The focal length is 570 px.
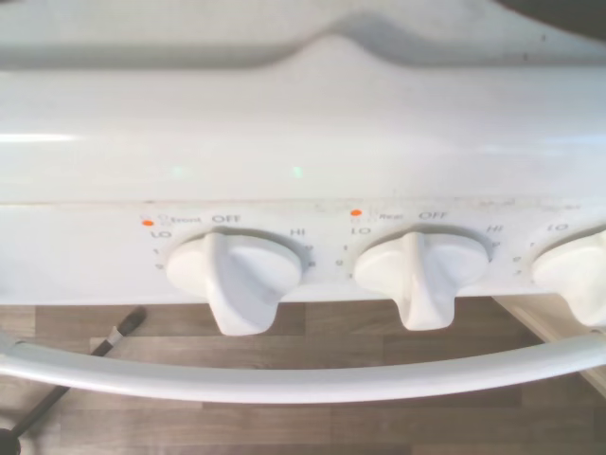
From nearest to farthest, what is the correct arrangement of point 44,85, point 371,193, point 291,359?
point 44,85 < point 371,193 < point 291,359

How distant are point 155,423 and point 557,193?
1.069 m

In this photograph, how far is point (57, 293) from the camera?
0.792 ft

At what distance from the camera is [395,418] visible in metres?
1.128

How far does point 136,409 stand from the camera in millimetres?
1103

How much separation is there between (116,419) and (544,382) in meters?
0.844

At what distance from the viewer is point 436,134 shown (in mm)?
162

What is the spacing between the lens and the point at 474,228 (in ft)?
0.663

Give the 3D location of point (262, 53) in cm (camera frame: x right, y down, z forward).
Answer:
(-1.4, -5.3, 16.9)

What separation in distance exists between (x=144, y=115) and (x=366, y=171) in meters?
0.065

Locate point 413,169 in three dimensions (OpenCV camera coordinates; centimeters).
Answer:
(3.1, -1.8, 16.9)

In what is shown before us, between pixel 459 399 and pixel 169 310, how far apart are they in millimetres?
597

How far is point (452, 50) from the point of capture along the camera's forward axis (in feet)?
0.563

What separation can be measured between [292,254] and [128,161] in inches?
2.67

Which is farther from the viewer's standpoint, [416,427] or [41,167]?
[416,427]

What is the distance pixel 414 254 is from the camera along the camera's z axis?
0.636ft

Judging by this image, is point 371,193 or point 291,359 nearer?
point 371,193

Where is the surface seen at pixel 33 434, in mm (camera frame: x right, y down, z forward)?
(-530, 389, 1093)

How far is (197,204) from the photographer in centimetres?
18.2

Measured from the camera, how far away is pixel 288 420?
3.666 feet

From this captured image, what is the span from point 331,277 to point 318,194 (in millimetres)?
65

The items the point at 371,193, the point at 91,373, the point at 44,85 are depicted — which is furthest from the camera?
the point at 91,373

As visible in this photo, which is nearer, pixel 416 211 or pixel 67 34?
pixel 67 34
